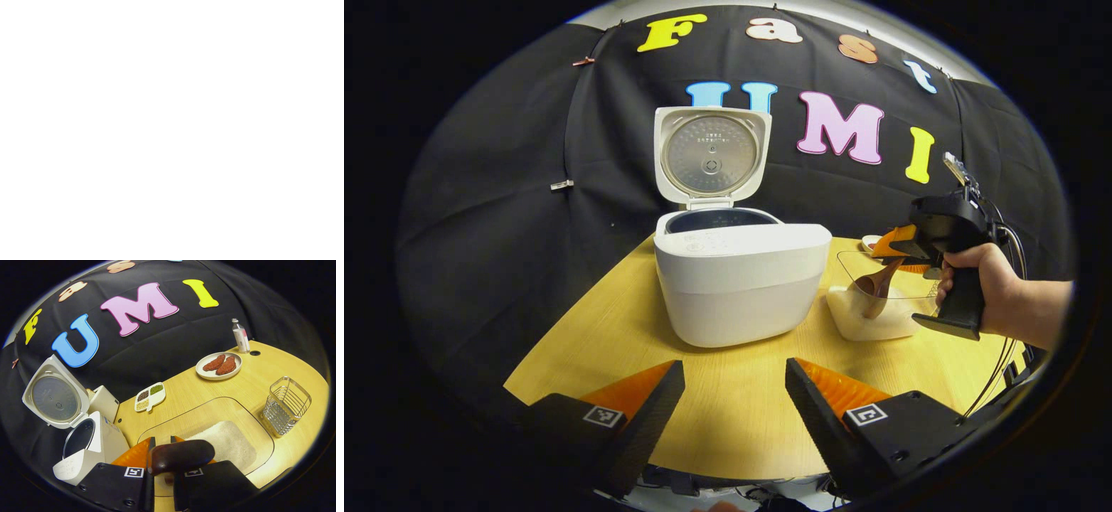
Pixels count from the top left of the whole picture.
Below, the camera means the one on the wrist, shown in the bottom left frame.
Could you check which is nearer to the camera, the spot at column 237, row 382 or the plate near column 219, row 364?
Measured from the camera, the closer of the spot at column 237, row 382 and the plate near column 219, row 364 is the spot at column 237, row 382.
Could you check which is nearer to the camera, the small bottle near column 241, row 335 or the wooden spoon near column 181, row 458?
Measured from the camera, the closer of the small bottle near column 241, row 335 and the wooden spoon near column 181, row 458 is the wooden spoon.
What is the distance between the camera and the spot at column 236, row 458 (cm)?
The spot at column 236, row 458 appears at a camera distance of 13.5 centimetres.
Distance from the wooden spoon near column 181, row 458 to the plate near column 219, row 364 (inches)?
In the real scene, the plate near column 219, row 364 and the wooden spoon near column 181, row 458 are separated by 17.8 inches, point to point.
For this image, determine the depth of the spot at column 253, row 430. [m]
The estimated depth of the spot at column 253, row 430 from the camera is 0.178 metres.
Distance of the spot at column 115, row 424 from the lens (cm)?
In this image, the depth of the spot at column 115, row 424 is roughly 44.4 centimetres.
